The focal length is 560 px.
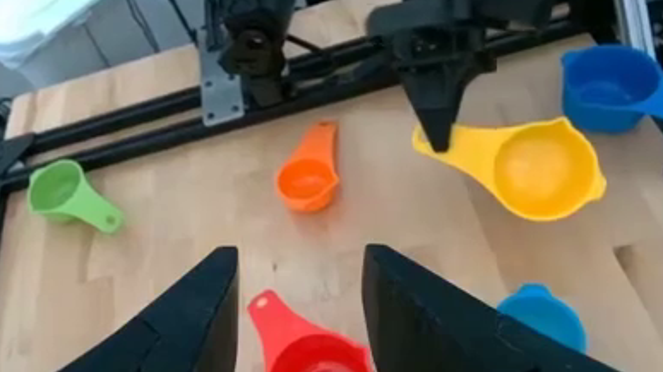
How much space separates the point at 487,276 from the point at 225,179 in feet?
0.956

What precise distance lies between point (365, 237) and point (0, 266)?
42.3cm

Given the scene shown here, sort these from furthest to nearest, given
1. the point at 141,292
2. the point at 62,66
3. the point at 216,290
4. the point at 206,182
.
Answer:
the point at 62,66 → the point at 206,182 → the point at 141,292 → the point at 216,290

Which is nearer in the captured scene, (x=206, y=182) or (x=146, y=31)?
(x=206, y=182)

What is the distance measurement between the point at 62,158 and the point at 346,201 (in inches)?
14.42

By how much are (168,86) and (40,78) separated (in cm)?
88.2

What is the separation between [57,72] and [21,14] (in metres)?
0.173

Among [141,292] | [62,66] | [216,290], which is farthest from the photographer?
[62,66]

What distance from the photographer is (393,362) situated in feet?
0.305

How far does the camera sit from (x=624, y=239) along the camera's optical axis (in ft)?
1.674

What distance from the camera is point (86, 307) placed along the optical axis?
0.555 metres

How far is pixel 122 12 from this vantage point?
1.374 meters

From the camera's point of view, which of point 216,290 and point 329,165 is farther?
point 329,165

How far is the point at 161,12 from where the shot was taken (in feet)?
4.846

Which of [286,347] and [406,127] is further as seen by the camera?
[406,127]

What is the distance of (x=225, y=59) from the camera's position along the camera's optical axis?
587 millimetres

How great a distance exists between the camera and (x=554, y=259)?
1.674ft

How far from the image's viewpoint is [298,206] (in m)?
0.553

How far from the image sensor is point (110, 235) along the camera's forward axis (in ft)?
1.973

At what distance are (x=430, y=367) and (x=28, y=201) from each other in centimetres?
69.4

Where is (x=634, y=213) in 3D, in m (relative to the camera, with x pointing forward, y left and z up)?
(0.522, -0.261, -0.024)

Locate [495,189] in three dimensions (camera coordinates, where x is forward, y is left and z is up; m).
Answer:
(0.440, -0.122, -0.002)

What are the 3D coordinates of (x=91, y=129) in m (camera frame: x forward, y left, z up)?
(0.680, 0.309, 0.073)
